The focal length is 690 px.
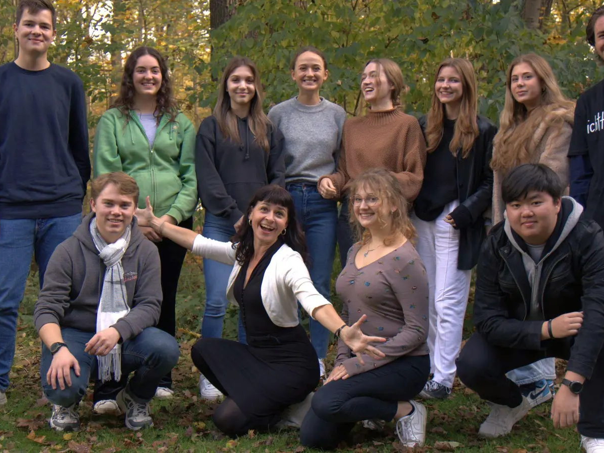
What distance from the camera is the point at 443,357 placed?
4590 mm

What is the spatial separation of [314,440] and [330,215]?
1.66 metres

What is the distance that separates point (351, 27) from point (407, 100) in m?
0.99

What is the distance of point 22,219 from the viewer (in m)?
4.26

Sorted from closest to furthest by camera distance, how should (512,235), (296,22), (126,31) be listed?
(512,235) < (296,22) < (126,31)

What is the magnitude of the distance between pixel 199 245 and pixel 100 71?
4481 mm

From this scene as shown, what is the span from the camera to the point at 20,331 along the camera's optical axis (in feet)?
23.5

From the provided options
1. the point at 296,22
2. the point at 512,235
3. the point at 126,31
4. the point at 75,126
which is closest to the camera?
the point at 512,235

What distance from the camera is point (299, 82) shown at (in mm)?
4905

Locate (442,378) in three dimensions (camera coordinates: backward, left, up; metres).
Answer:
(-4.59, -0.92, -1.00)

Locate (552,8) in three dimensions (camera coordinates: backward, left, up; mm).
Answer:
(-13889, -4940, 4299)

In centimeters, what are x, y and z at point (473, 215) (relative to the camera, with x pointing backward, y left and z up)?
(-450, -110, 7)

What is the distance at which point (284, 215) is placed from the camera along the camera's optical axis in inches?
161

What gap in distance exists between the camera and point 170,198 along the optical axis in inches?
180

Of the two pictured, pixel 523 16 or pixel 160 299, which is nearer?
pixel 160 299

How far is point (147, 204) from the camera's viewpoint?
4.37 metres

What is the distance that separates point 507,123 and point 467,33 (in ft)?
6.60

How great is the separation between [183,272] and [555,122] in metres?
5.45

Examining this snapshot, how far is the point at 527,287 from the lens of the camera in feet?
12.0

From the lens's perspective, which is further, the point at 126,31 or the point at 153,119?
the point at 126,31

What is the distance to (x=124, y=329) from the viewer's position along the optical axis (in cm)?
384

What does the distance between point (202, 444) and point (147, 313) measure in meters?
0.81
